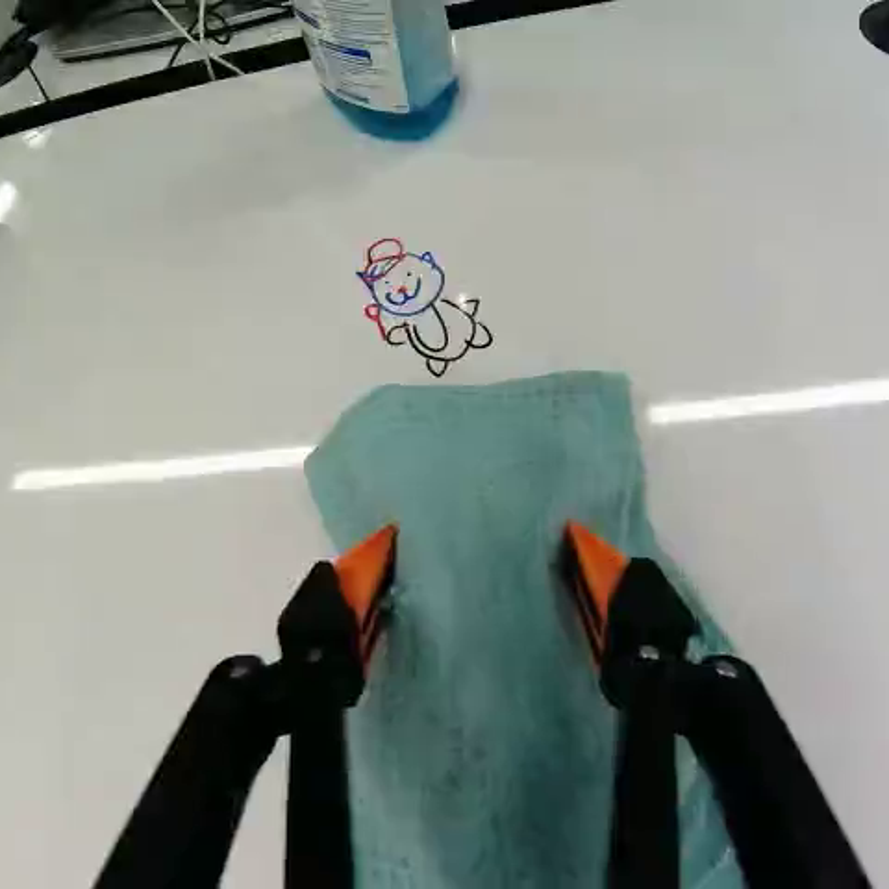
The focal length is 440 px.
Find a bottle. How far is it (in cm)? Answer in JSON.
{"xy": [395, 63], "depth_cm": 27.4}
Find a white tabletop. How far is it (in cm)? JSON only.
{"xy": [849, 593], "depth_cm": 18.9}
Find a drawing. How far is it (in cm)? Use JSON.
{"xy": [421, 312], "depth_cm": 26.9}
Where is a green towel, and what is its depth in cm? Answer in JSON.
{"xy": [480, 647], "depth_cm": 17.6}
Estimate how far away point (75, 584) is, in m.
0.232
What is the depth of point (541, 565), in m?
0.187
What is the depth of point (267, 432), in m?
0.252
